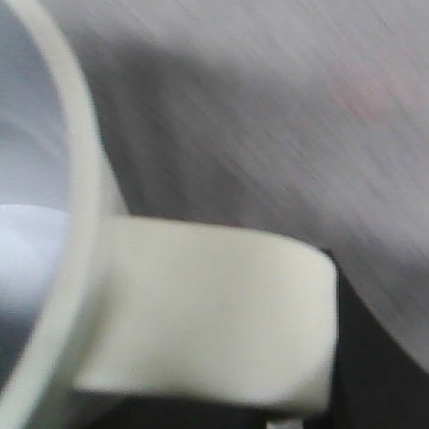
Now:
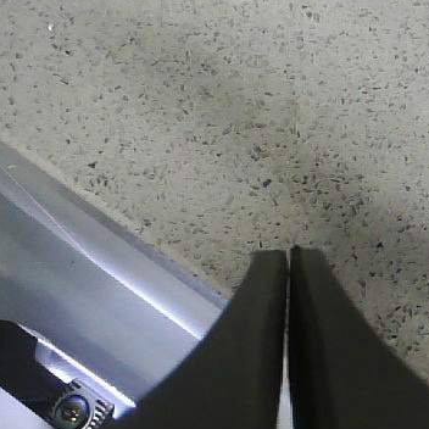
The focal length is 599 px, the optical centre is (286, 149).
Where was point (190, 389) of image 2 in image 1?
on the gripper
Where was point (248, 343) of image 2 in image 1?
on the gripper
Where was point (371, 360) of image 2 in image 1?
on the gripper
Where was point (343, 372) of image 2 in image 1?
on the gripper
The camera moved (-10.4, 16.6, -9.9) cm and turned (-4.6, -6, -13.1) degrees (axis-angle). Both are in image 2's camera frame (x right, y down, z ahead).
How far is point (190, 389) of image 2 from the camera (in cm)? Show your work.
Match in image 1: it moves with the camera, so can't triangulate
Estimated depth ~ 6.9 cm
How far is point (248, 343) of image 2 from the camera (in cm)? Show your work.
Match in image 1: it moves with the camera, so can't triangulate
Estimated depth ~ 8.0 cm
